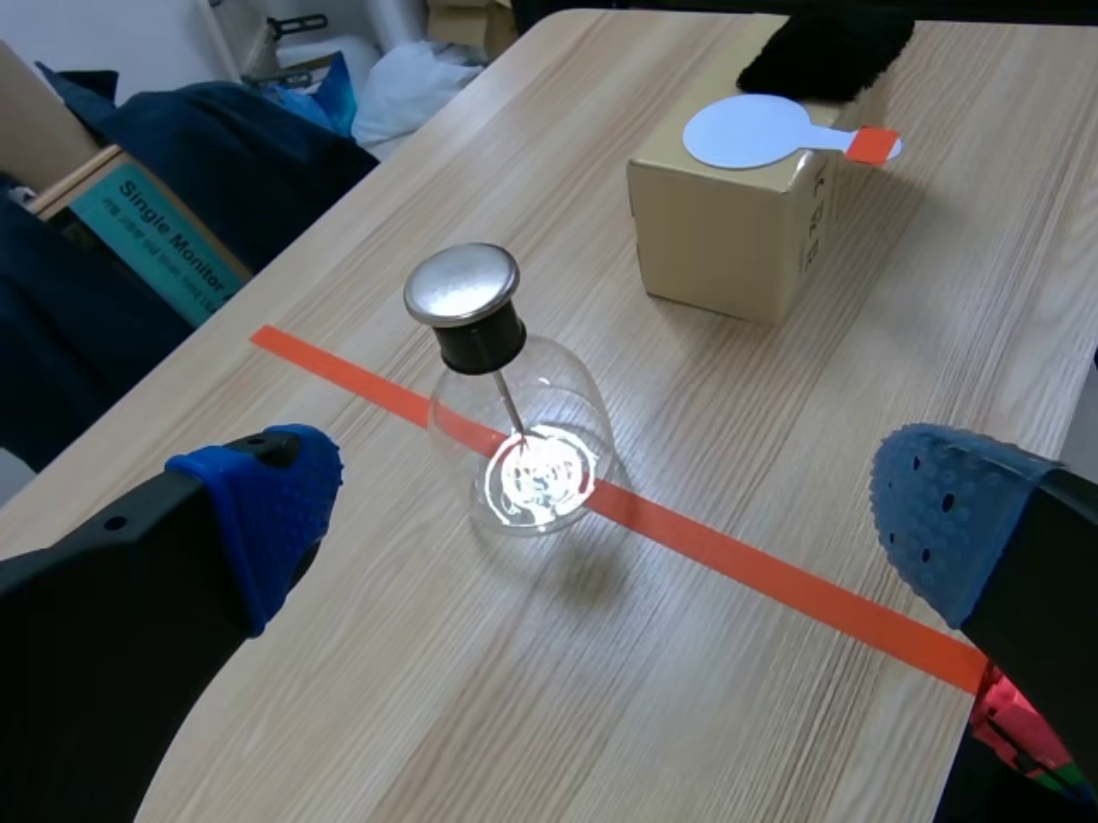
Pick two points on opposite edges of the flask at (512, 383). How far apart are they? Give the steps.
Actual size ≈ 8.3 cm
Opposite edges: (427, 424), (574, 355)
Size in the image = √((574 - 427)² + (424 - 355)²) = 162 px
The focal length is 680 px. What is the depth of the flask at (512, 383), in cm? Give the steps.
Depth = focal length · actual size / size in the image = 680 · 8.3 / 162 = 34.8 cm
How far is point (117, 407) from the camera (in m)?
0.533
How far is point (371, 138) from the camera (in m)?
2.176
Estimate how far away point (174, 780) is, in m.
0.343
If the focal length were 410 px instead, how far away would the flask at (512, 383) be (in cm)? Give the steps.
Depth = focal length · actual size / size in the image = 410 · 8.3 / 162 = 21.0 cm
